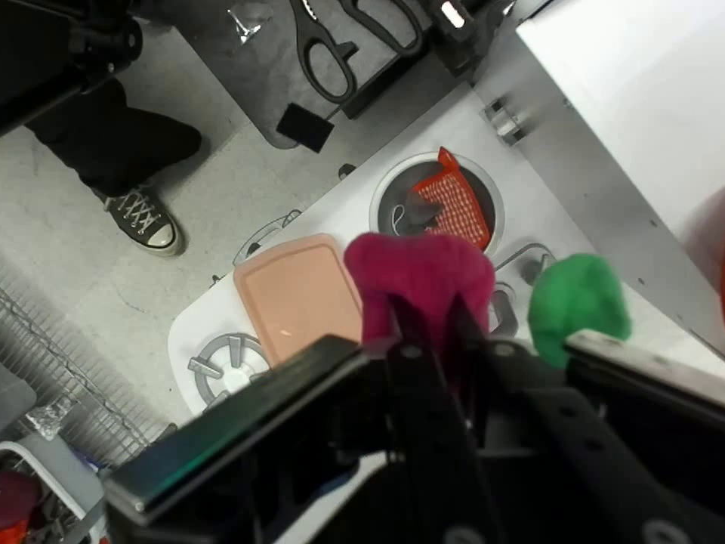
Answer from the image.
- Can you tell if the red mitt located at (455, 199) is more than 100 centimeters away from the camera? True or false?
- false
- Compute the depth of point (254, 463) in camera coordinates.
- 9.3 centimeters
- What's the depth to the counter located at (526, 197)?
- 66.6 centimeters
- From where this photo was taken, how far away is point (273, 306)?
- 73.0 centimeters
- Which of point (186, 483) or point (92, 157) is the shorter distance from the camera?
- point (186, 483)
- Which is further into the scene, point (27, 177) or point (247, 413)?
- point (27, 177)
